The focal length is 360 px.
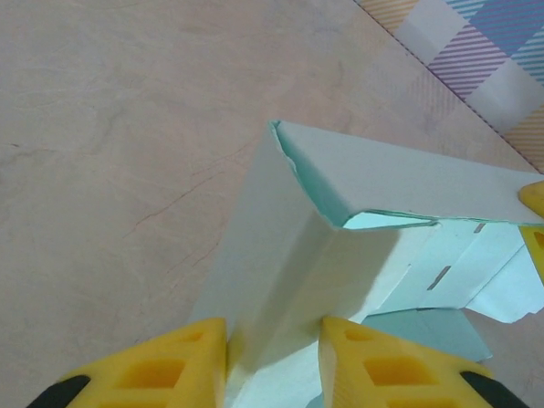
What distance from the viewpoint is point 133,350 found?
0.07 metres

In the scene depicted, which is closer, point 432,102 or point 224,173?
point 224,173

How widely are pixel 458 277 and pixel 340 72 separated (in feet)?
0.85

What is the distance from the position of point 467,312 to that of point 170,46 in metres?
0.28

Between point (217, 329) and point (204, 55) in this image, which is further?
point (204, 55)

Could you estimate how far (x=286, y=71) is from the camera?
328 millimetres

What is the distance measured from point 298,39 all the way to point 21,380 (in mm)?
377

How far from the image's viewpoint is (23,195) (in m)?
0.15

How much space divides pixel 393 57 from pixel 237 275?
52.3 centimetres

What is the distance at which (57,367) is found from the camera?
0.393 feet

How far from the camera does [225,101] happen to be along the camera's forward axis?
25.6 centimetres

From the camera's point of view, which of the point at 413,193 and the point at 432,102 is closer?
the point at 413,193

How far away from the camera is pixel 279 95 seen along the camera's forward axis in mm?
297

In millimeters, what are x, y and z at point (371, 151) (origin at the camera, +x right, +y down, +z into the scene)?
(28, -15, 102)

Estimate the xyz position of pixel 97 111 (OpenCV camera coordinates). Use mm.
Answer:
(-95, -50, 193)

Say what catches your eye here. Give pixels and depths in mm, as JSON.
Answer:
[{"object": "paper box", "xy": [366, 177], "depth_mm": 87}]

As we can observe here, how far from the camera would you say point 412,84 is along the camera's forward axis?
0.49 m

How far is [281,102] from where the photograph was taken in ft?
0.96
